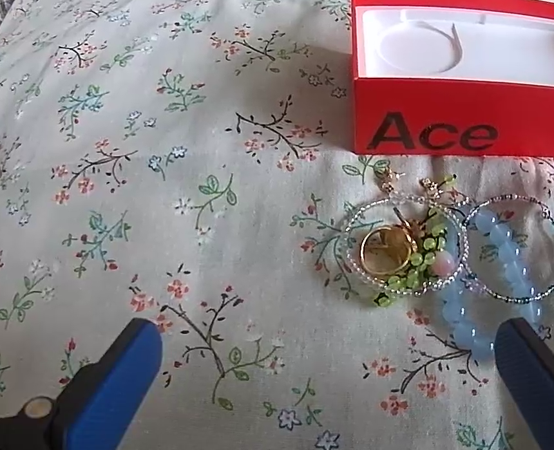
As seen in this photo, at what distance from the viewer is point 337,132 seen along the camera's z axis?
0.227 meters

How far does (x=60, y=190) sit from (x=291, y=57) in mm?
174

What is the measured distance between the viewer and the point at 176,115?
24.1cm

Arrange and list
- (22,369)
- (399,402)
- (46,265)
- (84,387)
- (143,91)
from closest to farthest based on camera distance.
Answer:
(84,387), (399,402), (22,369), (46,265), (143,91)

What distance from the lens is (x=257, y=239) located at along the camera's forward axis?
0.199 metres

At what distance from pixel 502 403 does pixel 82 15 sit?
1.563ft

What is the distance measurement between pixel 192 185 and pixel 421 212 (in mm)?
123

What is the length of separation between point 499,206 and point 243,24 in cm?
23.0

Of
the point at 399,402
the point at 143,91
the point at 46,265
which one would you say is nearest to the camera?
the point at 399,402

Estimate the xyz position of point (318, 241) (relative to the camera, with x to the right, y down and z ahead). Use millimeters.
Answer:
(20, 8, 194)

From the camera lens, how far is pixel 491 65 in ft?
0.625

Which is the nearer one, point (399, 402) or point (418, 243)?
point (399, 402)

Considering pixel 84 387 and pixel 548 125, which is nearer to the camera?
pixel 84 387

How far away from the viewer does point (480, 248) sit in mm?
179

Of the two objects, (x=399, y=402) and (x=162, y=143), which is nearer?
(x=399, y=402)

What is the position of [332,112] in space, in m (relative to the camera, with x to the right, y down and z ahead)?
(0.033, -0.069, 0.234)

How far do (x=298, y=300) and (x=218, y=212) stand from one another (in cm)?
6.4

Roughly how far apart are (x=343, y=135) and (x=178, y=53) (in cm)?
14.8

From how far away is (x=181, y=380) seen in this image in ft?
0.540

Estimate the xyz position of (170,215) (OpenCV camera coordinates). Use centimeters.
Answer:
(-5.7, -0.5, 20.8)

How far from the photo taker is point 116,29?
303 mm

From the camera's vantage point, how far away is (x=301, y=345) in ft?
0.552

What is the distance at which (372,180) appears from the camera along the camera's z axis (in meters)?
0.207
